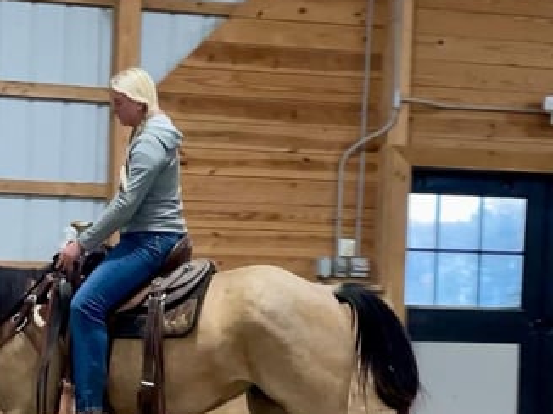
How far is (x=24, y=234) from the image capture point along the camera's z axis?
6.09 meters

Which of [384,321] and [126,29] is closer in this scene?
[384,321]

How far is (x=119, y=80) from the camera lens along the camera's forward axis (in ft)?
12.4

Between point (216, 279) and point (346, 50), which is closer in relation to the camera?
point (216, 279)

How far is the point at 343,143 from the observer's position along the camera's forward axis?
21.6ft

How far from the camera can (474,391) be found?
21.9 feet

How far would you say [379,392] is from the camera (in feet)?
12.6

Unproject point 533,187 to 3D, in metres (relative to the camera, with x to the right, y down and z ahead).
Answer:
(1.52, -0.11, 6.85)

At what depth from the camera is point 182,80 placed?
6287mm

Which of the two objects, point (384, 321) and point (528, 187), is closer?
point (384, 321)

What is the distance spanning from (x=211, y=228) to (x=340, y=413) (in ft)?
8.61

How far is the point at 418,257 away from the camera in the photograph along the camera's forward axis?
6.66m

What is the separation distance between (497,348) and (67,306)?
3.61m

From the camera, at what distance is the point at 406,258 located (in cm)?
653

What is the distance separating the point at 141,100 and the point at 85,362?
893mm

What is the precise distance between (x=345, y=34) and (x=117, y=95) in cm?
303

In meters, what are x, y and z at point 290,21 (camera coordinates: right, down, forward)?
(0.07, -1.05, 6.49)

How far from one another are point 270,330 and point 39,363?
2.62ft

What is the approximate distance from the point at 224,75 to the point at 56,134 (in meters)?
1.00

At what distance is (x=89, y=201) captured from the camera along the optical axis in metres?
6.19

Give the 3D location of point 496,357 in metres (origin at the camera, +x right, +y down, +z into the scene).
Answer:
(1.29, 0.89, 6.71)
